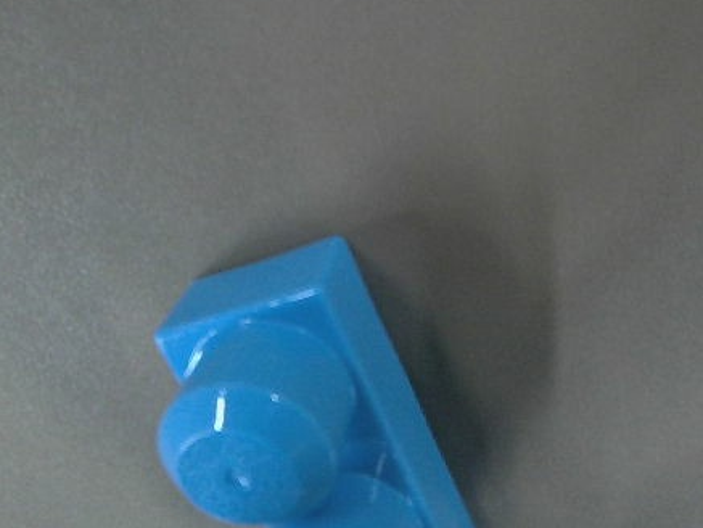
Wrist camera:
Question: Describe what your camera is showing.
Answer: A glossy blue block-like piece with a rounded knob inside its raised edges lies on a grey surface, partly cut off at the bottom of the view and casting a soft shadow to its right.

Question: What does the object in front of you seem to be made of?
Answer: It seems to be made of smooth, shiny plastic.

Question: What's the range from the camera to the spot at (501, 414)?
Answer: 0.162 m

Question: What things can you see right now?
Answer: I can see one blue toy-like piece lying on a plain grey surface.

